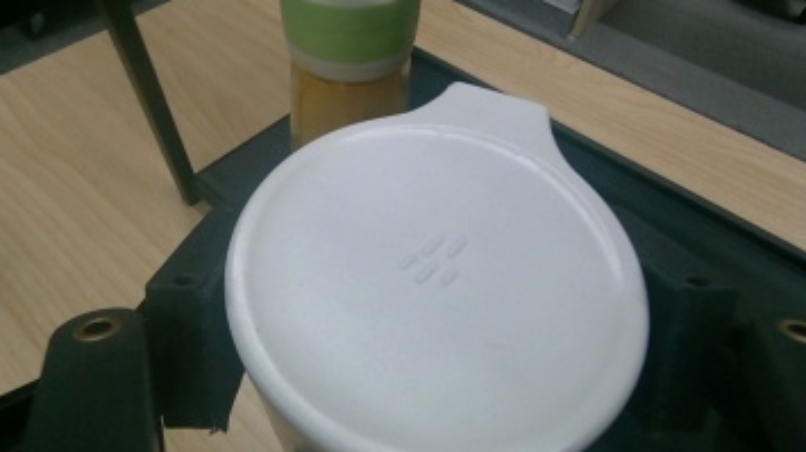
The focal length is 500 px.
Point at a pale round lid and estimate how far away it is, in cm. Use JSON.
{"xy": [439, 303], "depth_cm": 7.0}
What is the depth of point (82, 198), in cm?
33.3
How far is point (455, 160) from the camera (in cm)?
8.9
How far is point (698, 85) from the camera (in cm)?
148.3
